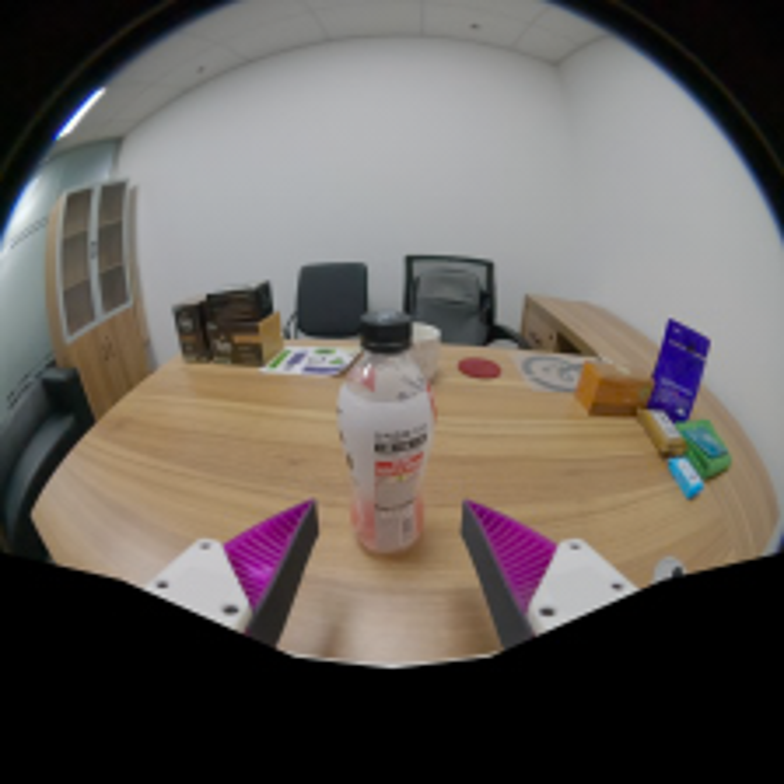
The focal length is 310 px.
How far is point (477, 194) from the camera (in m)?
1.403
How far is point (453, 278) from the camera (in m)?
1.194
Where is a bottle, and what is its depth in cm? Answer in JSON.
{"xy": [386, 400], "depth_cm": 17.2}
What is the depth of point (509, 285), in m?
1.643
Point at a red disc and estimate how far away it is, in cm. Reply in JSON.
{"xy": [470, 365], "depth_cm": 59.8}
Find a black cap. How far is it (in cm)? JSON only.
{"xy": [383, 330], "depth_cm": 16.5}
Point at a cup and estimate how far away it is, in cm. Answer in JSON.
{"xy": [428, 355], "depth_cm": 50.1}
